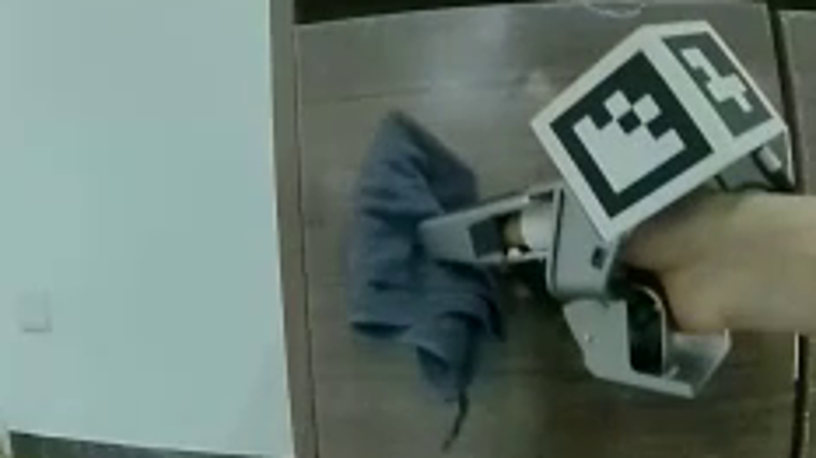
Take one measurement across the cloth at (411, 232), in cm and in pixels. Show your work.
Actual size ≈ 18.4 cm
Edge pixels: (392, 116), (439, 396)
Size in the image = √((439 - 392)² + (396 - 116)²) = 284 px
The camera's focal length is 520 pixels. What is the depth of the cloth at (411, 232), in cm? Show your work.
Distance from the camera = focal length × actual size / size in the image = 520 × 18.4 / 284 = 33.7 cm
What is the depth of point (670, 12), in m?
0.327
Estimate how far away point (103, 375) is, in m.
1.011
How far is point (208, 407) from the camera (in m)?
0.972
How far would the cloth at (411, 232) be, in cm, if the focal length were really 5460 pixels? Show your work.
Distance from the camera = focal length × actual size / size in the image = 5460 × 18.4 / 284 = 353.7 cm
